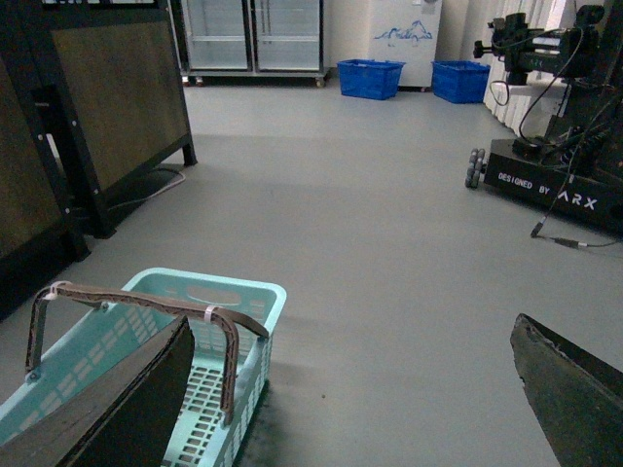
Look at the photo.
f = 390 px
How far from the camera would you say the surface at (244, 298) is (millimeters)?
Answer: That's 648 mm.
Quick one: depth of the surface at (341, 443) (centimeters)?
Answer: About 63.5 cm from the camera.
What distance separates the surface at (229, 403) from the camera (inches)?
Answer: That's 17.0 in.
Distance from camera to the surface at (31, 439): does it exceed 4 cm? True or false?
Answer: True.
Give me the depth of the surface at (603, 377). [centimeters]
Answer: 7.5 cm, roughly.
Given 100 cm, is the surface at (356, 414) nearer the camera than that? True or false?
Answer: True.
